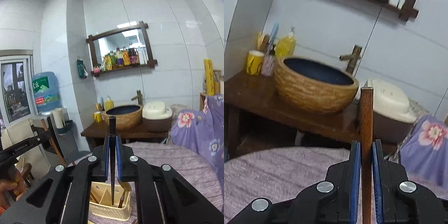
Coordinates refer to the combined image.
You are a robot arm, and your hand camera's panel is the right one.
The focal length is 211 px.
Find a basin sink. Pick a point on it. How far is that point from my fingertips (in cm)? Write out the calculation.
Where the fingertips would meet: at (366, 147), depth ≈ 13.1 cm
Basin sink: at (314, 86), depth ≈ 75.4 cm
Ahead = object depth − fingertip depth = 75.4 − 13.1 = 62.3 cm
Right of the fingertips ≈ -18.8 cm
Down from the fingertips ≈ -5.9 cm
Distance = √(ahead² + right² + down²) = √(62.3² + (-18.8)² + (-5.9)²) = 65.3 cm
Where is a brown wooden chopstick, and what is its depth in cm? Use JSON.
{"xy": [366, 116], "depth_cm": 11.7}
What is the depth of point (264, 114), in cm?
72.7
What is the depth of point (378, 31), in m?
1.143
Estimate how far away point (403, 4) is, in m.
1.077
